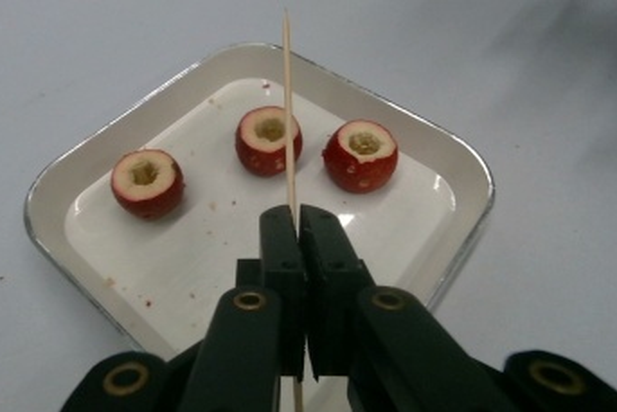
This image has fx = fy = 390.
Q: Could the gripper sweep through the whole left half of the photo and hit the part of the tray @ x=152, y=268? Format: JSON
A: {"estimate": "yes"}
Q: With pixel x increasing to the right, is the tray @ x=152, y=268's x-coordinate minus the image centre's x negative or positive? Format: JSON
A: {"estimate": "negative"}
